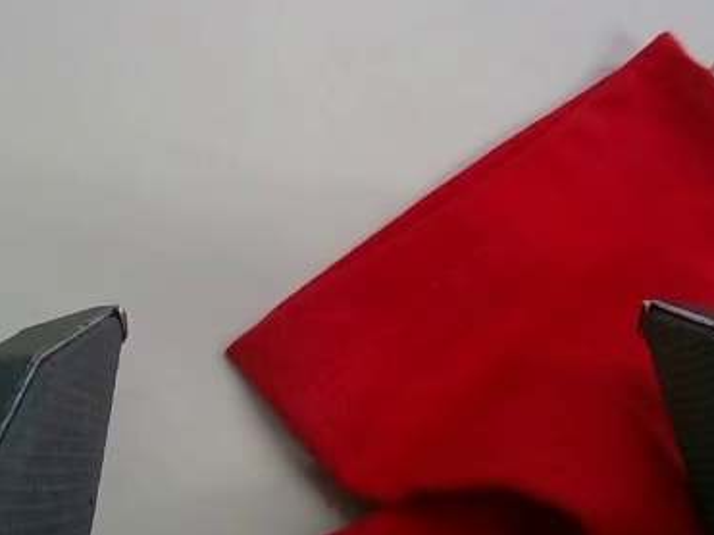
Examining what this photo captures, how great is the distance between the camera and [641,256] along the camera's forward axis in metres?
0.133

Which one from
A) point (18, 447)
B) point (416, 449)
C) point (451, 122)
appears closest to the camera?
point (18, 447)

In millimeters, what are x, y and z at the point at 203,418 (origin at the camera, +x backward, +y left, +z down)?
(-101, 21, 20)

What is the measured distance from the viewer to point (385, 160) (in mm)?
129

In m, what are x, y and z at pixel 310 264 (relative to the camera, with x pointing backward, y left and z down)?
(-0.117, 0.007, 0.000)

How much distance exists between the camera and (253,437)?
4.10 inches

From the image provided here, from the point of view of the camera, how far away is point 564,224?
0.133 meters

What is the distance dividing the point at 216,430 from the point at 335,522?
2.0cm

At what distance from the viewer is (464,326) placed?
113 millimetres

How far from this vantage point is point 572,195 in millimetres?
141

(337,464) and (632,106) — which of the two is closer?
(337,464)

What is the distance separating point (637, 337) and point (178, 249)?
0.068m

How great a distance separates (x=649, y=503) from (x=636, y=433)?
10 mm

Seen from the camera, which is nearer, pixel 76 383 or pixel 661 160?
pixel 76 383

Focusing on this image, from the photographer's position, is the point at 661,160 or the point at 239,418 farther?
the point at 661,160

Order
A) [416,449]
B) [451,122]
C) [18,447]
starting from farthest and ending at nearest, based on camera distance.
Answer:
[451,122] > [416,449] > [18,447]

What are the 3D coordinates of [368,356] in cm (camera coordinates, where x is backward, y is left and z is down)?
(-11.1, -0.1, 1.3)

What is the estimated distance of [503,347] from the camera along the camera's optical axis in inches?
4.36

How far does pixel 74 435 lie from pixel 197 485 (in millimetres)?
24

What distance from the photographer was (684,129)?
0.497 feet

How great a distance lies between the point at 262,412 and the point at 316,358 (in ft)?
0.037

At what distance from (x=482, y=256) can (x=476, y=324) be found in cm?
1.6

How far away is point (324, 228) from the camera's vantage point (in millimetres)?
120
